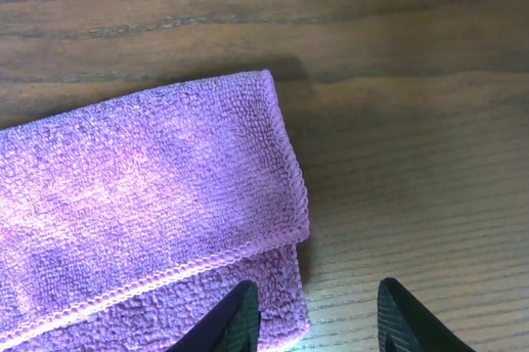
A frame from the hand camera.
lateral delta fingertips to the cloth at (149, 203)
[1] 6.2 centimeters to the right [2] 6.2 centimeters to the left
2
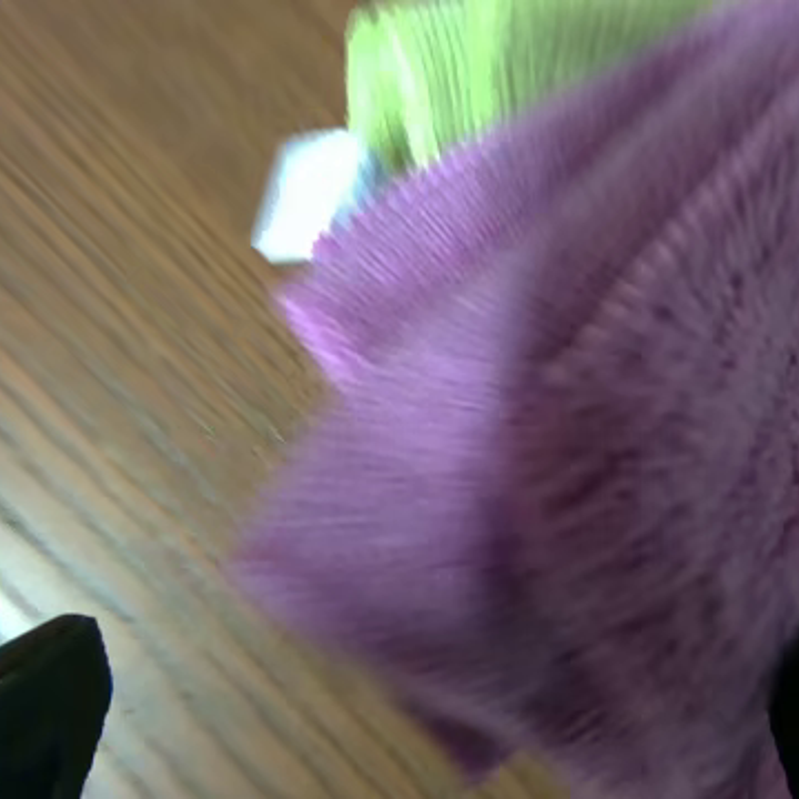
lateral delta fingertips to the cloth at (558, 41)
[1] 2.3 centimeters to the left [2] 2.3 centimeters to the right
2
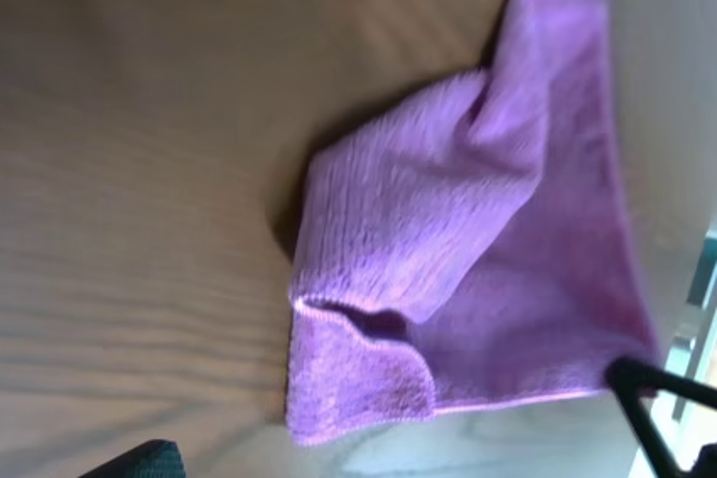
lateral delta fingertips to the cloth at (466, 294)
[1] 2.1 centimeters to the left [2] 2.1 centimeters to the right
2
